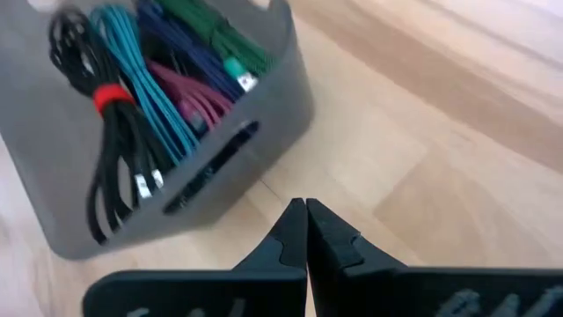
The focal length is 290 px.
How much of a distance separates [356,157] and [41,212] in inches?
10.58

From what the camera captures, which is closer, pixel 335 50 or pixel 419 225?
pixel 419 225

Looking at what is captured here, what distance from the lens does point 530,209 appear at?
0.460 feet

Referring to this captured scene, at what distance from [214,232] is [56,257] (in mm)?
147

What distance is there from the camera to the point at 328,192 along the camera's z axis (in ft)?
0.56

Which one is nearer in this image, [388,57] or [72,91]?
[388,57]

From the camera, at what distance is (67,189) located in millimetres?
243

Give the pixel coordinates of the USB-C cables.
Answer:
[158, 106]

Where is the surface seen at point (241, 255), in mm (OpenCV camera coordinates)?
(-23, 60, 182)

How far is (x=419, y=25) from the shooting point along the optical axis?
17.4cm

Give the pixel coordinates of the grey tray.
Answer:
(264,114)

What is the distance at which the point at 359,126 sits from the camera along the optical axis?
174mm

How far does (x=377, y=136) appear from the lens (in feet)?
0.56

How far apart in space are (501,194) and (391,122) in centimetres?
6.6

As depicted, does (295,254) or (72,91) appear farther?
(72,91)

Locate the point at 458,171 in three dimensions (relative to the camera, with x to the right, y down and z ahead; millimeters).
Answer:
(97, 5, 153)

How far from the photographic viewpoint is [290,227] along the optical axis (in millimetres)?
78

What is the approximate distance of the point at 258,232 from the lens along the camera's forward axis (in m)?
0.18

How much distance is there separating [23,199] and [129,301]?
1.014 feet
